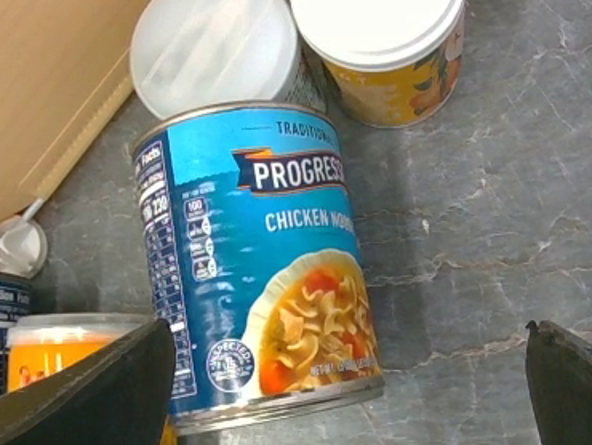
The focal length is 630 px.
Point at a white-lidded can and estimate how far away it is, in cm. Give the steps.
Pixel: (215, 39)
Endpoints: (132, 46), (298, 38)
Size in pixels = √((298 − 132)² + (46 − 38)²) = 166 px
Actual size ≈ 6.7 cm
Distance from the camera = focal length × actual size ÷ size in pixels = 630 × 6.7 ÷ 166 = 25.4 cm
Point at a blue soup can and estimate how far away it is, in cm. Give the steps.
Pixel: (261, 295)
Endpoints: (229, 105), (280, 414)
Size in pixels = √((280 − 229)² + (414 − 105)²) = 313 px
Actual size ≈ 10.8 cm
Distance from the camera = focal length × actual size ÷ size in pixels = 630 × 10.8 ÷ 313 = 21.7 cm
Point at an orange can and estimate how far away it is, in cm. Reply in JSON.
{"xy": [47, 343], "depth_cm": 23.9}
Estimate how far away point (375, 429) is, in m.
0.279
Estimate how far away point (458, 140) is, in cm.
29.1
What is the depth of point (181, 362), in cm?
21.5
